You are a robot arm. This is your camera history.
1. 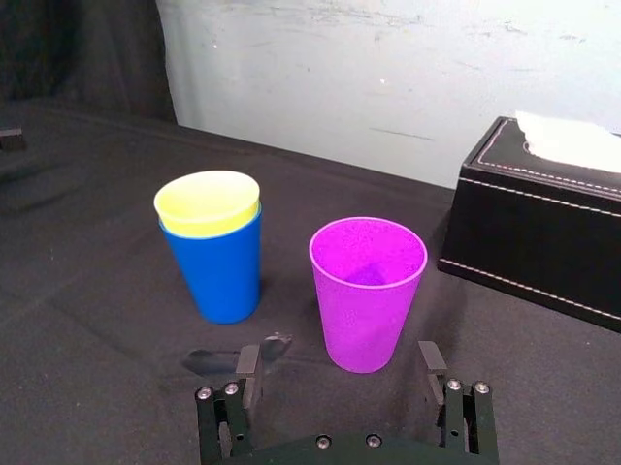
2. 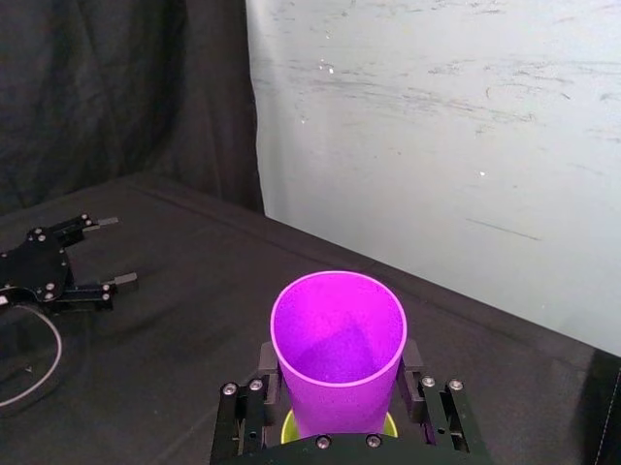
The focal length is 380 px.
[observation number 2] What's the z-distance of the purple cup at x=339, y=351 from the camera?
Around 19.9 cm.

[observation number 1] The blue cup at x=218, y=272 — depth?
Around 23.5 cm.

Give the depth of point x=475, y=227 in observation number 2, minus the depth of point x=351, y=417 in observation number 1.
45.6 cm.

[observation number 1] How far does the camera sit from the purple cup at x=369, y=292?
Around 18.4 cm.

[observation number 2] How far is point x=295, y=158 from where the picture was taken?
Around 90.4 cm.

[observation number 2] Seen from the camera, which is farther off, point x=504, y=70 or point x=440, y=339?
Point x=504, y=70.

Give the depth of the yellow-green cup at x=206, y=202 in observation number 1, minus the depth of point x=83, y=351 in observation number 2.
-13.3 cm.

